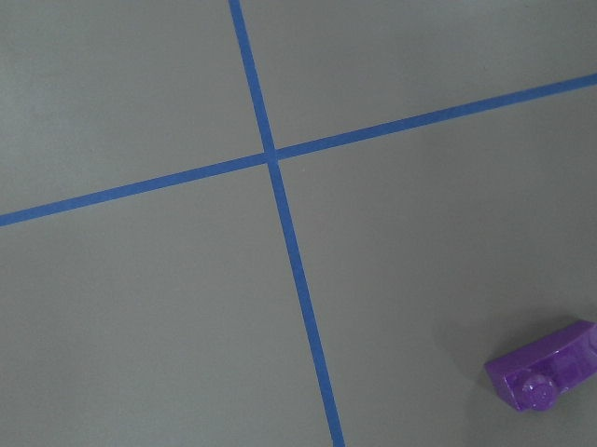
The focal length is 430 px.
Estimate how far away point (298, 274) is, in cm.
38.4
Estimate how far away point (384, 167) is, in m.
0.39
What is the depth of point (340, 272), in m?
0.38
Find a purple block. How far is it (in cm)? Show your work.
Pixel: (529, 377)
Edges: (538, 340), (562, 392)
Size in pixels = √((562 - 538)² + (392 - 340)²) = 57 px
True size ≈ 4.6 cm
Depth = focal length × true size / size in pixels = 430 × 4.6 / 57 = 34.7 cm
